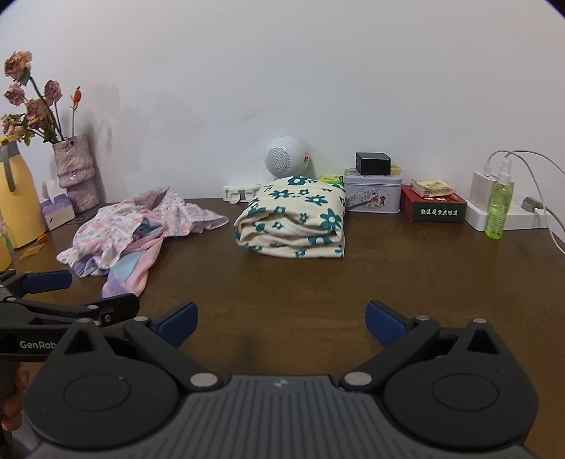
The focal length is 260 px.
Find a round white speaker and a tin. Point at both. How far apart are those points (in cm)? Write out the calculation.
Round white speaker: at (284, 156), depth ≈ 44.8 cm
Tin: at (373, 194), depth ≈ 42.9 cm
Difference across the image ≈ 16.5 cm
Depth difference = 44.8 - 42.9 = 1.9 cm
Total distance = √(difference across the image² + depth difference²) = √(16.5² + 1.9²) = 16.6 cm
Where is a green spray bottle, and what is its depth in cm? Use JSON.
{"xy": [498, 204], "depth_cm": 30.2}
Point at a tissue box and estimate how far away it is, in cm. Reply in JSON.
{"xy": [57, 211], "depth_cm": 55.0}
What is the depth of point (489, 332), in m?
0.064
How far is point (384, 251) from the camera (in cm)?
32.8
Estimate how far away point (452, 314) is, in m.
0.208
